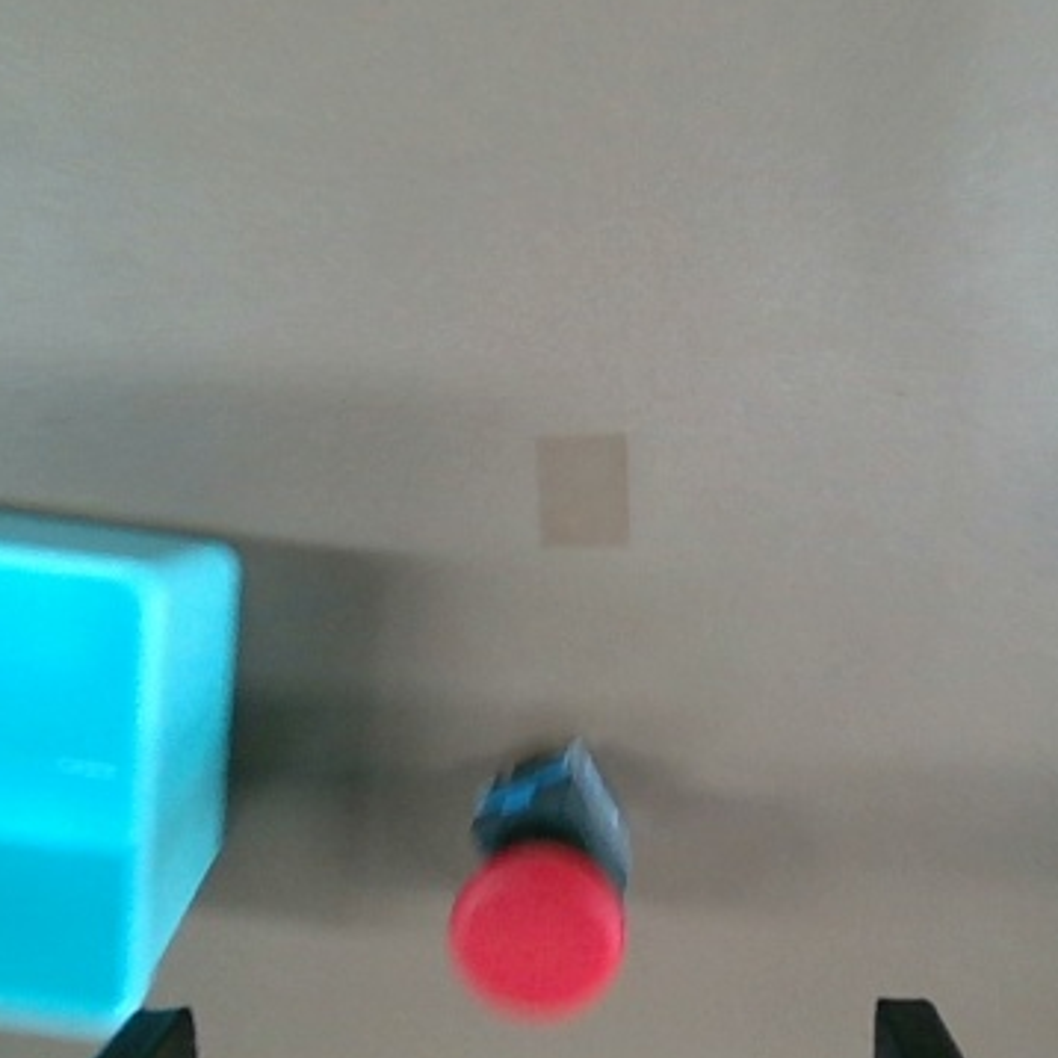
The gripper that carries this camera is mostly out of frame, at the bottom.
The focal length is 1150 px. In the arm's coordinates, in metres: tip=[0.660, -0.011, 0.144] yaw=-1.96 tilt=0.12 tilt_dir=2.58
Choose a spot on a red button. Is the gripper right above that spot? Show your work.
Red button: pixel (536, 926)
Spot straight below the gripper: (588, 709)
Offset right in the picture ≈ -0.009 m
Offset up in the picture ≈ -0.024 m
Picture right, in the arm's axes = (cos(yaw), sin(yaw)) = (cos(-1.96), sin(-1.96)) = (-0.379, -0.925)
Picture up, in the arm's axes = (-sin(yaw), cos(yaw)) = (0.925, -0.379)
Move = offset right × picture right + offset up × picture up = -0.009 × (-0.379, -0.925) + (-0.024) × (0.925, -0.379) = (-0.019, 0.017) m
New position = tip + move = (0.660, -0.011) + (-0.019, 0.017) = (0.641, 0.006) m
Distance to move = √((-0.019)² + 0.017²) = 0.025 m
Lined up (within 0.02 m)? 0.025 ≥ 0.02, so no
